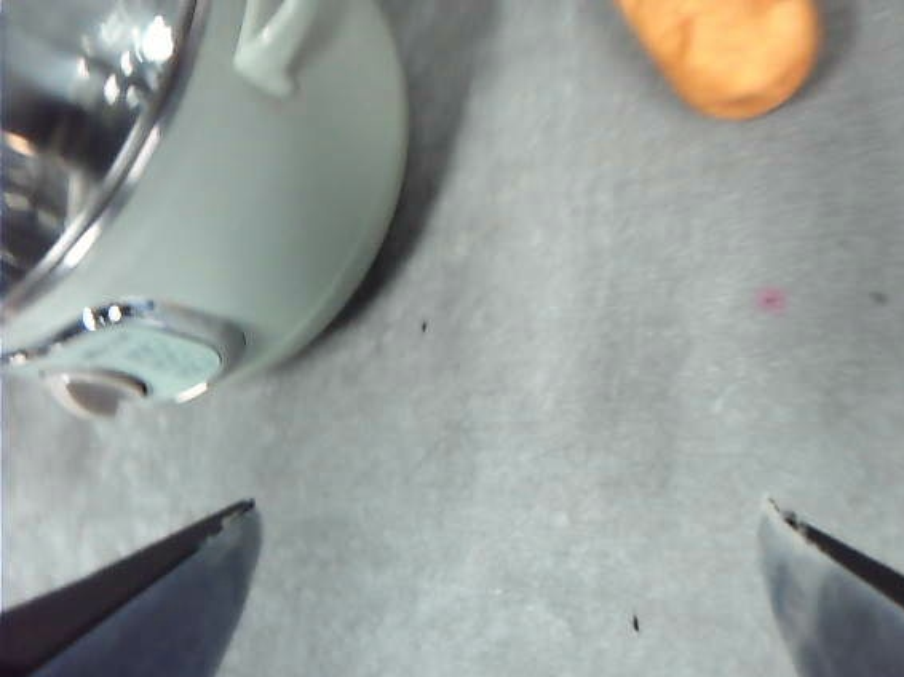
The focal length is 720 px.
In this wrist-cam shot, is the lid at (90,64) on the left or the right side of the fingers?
left
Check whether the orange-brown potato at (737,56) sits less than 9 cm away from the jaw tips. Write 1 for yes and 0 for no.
0
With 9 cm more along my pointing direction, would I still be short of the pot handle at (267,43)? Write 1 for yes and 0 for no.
1
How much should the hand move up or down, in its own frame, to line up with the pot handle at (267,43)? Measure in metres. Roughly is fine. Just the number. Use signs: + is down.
-0.09
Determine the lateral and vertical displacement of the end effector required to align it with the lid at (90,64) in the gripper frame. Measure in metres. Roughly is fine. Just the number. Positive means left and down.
[0.23, -0.09]
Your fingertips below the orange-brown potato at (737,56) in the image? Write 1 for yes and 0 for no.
1
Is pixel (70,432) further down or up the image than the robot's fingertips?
up
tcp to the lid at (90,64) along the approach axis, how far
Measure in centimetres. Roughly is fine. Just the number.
31
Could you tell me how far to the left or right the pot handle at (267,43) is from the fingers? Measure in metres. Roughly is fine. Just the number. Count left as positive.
0.09
